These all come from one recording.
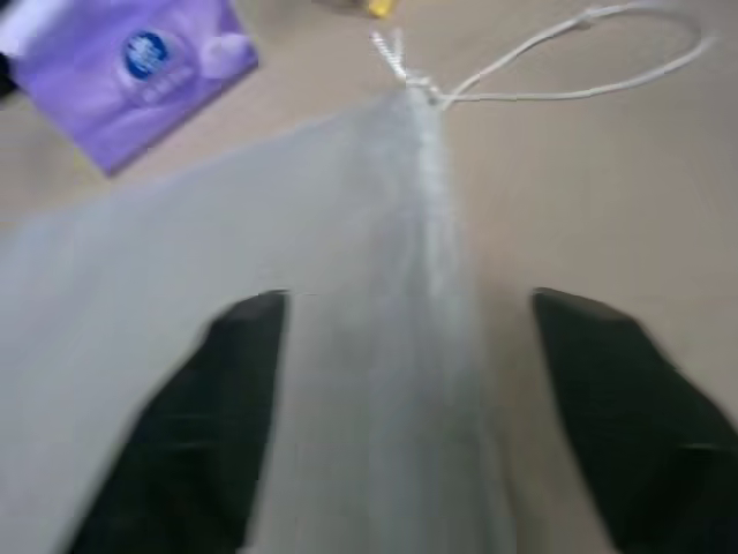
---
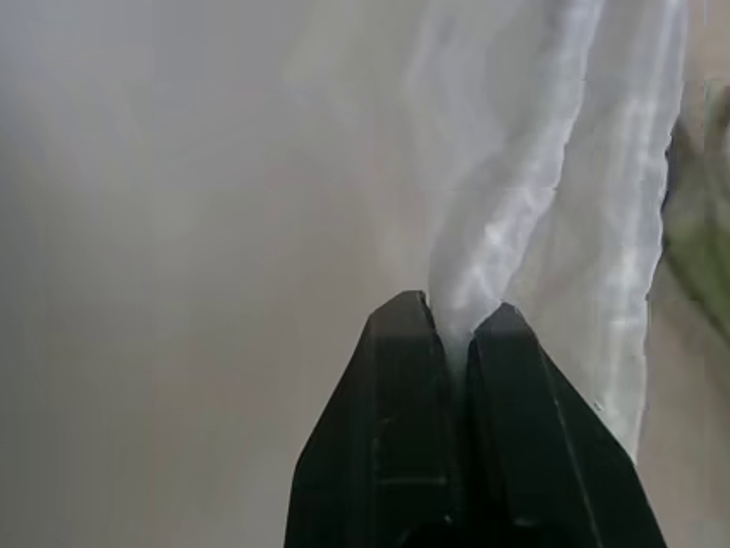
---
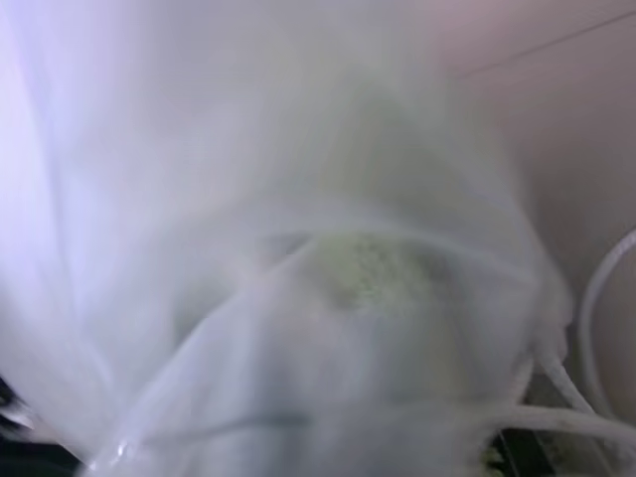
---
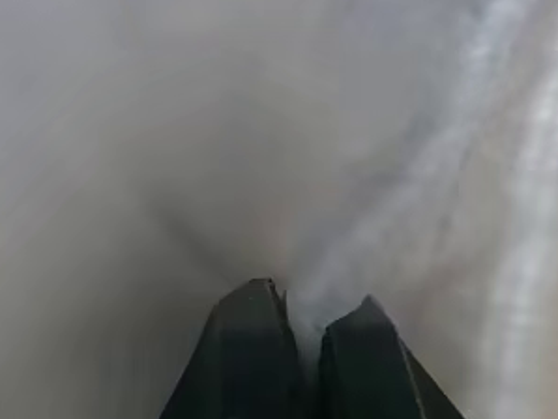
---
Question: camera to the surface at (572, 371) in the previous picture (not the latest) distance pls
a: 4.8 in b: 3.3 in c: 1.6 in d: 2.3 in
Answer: a

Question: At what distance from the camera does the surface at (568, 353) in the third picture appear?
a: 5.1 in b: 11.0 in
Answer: a

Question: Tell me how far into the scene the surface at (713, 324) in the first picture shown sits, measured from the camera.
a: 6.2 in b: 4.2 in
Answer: b

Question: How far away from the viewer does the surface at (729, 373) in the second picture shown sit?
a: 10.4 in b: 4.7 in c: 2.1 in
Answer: a

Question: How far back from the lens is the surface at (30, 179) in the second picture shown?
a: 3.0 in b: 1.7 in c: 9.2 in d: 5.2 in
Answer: d

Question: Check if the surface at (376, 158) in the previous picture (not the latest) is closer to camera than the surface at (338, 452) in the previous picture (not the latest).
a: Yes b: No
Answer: b

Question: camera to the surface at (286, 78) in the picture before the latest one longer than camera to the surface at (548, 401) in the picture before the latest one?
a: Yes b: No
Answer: a

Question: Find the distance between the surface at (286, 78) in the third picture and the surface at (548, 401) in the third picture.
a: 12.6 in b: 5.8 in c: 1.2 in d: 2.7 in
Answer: b

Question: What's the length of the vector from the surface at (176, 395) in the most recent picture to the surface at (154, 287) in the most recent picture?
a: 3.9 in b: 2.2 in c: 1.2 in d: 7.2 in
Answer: c

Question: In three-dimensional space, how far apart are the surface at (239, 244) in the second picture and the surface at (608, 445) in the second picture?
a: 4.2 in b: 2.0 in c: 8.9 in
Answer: a

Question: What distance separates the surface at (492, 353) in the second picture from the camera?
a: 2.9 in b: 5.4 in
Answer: a

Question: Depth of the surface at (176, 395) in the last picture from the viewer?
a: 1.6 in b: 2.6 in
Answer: b

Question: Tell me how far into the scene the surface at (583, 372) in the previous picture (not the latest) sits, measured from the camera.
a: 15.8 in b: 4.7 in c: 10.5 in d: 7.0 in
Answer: b

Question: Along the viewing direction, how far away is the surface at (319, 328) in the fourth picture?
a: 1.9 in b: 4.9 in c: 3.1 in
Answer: c

